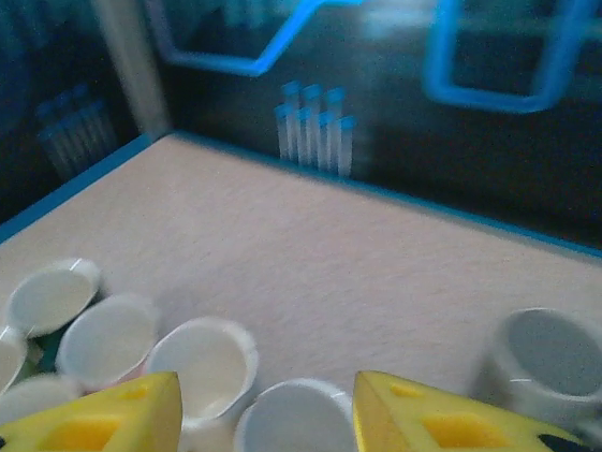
Question: how far in front of the tool tip is the mug at pixel column 211, row 352, along the approach
Report lengths in metres.
Answer: 0.196m.

Question: How far should you strafe to line up with the mug at pixel column 211, row 352 in metres?
Answer: 0.042m to the left.

